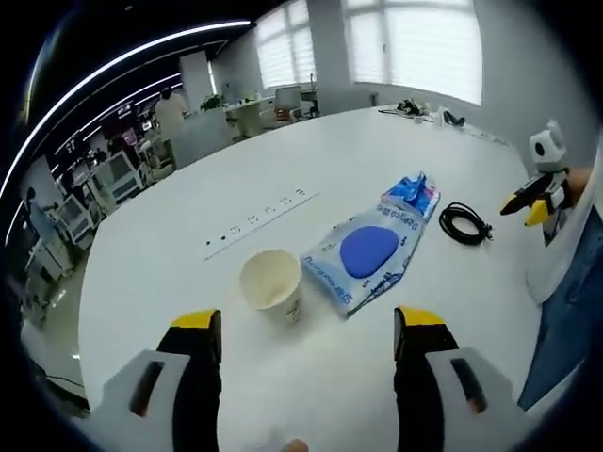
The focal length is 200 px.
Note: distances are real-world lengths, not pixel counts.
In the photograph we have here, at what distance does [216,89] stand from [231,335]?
6.205m

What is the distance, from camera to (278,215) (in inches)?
15.48

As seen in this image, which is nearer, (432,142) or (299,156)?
(299,156)

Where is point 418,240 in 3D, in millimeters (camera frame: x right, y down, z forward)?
(191, 30, 303)

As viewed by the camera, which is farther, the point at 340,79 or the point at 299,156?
the point at 340,79

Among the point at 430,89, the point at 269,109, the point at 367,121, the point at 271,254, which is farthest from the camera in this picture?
the point at 269,109

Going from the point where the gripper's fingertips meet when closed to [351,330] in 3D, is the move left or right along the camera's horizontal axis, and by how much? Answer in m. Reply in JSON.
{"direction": "right", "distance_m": 0.056}

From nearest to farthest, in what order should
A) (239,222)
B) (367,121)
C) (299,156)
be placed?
(239,222) → (299,156) → (367,121)

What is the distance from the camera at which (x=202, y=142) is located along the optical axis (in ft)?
3.942

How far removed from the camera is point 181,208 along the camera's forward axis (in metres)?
0.466

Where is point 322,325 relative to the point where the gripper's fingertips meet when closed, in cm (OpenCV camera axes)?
(2.1, 7.6, 9.8)

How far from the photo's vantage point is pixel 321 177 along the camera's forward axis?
49.0 centimetres

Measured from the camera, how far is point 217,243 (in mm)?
350

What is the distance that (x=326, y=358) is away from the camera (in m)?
0.190

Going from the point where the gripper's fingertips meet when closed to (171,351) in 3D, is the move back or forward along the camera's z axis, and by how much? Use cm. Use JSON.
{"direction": "back", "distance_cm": 6.7}

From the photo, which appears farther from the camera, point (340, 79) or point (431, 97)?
point (340, 79)

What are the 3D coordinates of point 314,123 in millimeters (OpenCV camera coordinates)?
(33, -510, 929)

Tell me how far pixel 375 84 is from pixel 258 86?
116.82 inches

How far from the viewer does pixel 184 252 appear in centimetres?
34.0

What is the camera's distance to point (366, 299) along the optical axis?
235mm

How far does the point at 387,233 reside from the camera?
310 mm

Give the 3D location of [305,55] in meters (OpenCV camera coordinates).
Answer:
(-0.032, -2.710, 2.346)

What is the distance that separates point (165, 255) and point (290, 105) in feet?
9.286

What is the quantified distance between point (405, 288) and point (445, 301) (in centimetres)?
6.6

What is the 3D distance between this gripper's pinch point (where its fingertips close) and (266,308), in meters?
0.062

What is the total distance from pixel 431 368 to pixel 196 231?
446 mm

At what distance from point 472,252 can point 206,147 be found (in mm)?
1535
